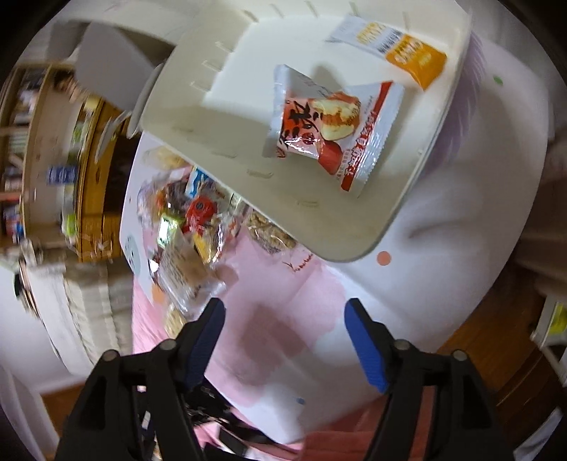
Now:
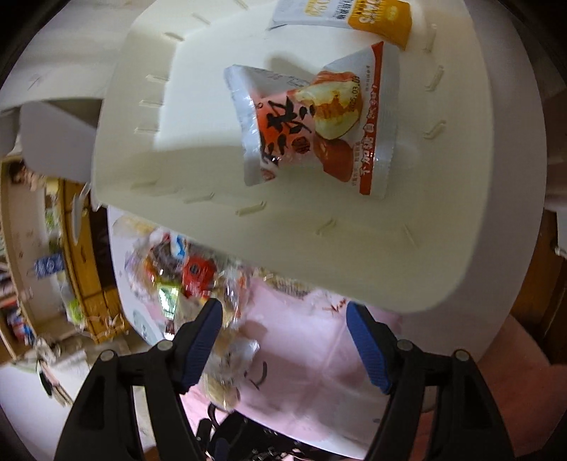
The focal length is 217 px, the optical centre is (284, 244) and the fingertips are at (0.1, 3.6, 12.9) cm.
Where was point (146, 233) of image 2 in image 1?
[170, 168]
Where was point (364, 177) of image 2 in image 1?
[347, 176]
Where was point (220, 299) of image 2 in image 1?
[210, 237]
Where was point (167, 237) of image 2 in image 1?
[187, 177]
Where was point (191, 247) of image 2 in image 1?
[203, 189]
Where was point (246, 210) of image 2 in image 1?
[256, 173]
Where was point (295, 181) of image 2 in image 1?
[297, 164]
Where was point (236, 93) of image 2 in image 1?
[278, 85]
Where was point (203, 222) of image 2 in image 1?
[222, 172]
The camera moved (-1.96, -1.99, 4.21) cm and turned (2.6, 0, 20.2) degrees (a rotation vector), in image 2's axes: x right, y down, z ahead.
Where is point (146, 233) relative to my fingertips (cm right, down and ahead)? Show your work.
In image 1: (170, 168)
Lens distortion: too large to triangulate
Depth by eye ≈ 23.0 cm
Right of the camera ≈ -17.2 cm
Down from the camera ≈ -1.4 cm
From the fingertips = (right, down, depth) − fingertips = (-17.2, -1.4, 23.0) − (0.1, 3.6, 12.9) = (-17.3, -5.0, 10.1) cm
Between the fingers? no
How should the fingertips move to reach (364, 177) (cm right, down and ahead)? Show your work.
In image 1: (347, 176)
Lens distortion: too large to triangulate
Depth by eye ≈ 11.9 cm
Right of the camera ≈ 4.8 cm
Down from the camera ≈ -4.0 cm
From the fingertips = (right, down, depth) − fingertips = (4.8, -4.0, 11.9) − (0.1, 3.6, 12.9) = (4.7, -7.6, -1.0) cm
Between the fingers? no
